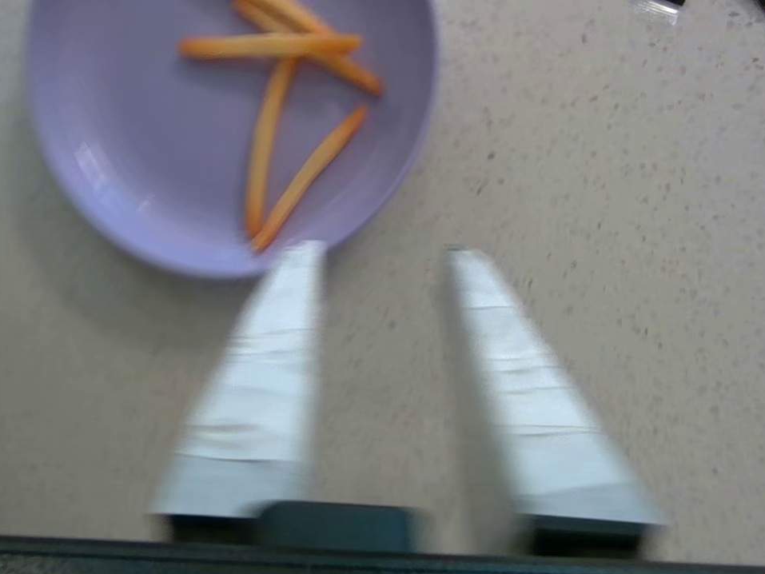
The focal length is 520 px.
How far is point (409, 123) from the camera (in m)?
0.240
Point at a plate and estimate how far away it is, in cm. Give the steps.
Location: (153, 143)
Edges: (38, 139), (423, 139)
Apparent size = 423 - 38 = 385 px
Real size: about 18.5 cm
Depth = focal length * real size / apparent size = 520 * 18.5 / 385 = 25.0 cm
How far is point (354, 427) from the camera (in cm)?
28.0
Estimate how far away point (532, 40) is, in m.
0.248
